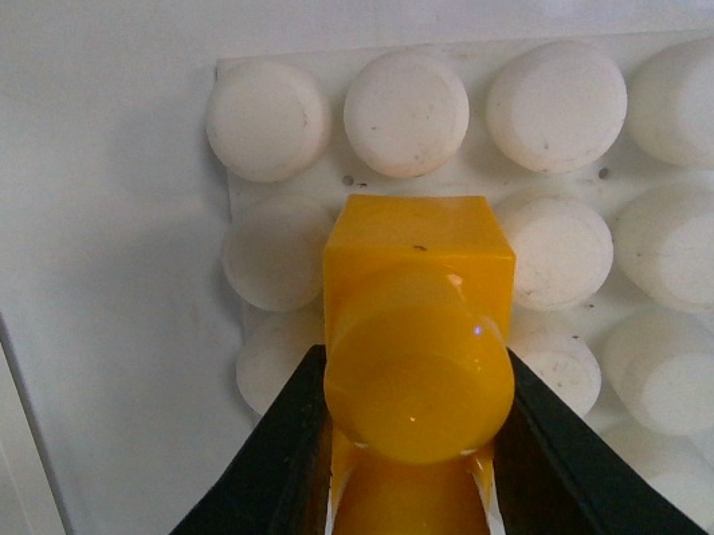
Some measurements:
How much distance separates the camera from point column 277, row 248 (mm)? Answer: 123 millimeters, roughly.
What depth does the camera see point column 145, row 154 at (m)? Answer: I'd estimate 0.146 meters.
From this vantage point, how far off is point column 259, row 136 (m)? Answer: Point column 259, row 136 sits about 0.115 meters away.
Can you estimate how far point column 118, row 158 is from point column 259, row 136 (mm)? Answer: Just about 56 millimeters.
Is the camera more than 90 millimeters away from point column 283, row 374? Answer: yes
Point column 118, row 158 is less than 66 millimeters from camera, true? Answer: no
